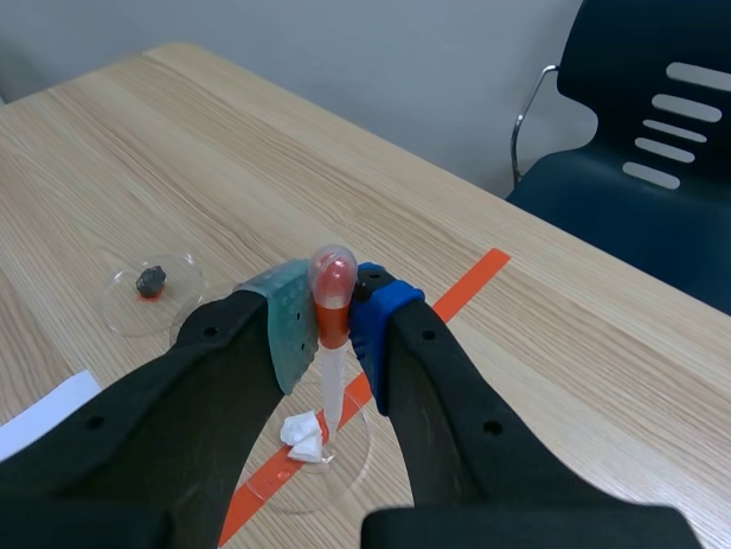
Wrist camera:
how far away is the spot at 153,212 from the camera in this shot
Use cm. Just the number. 49.2
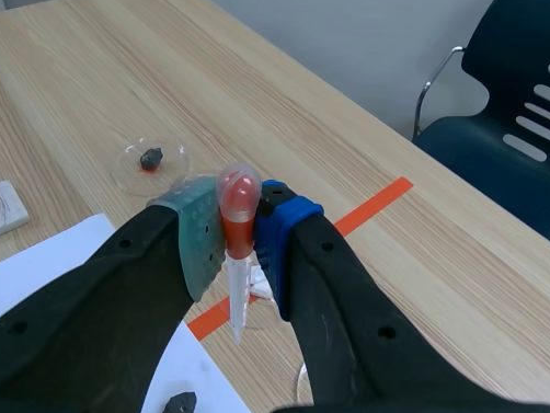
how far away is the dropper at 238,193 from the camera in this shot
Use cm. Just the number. 10.7
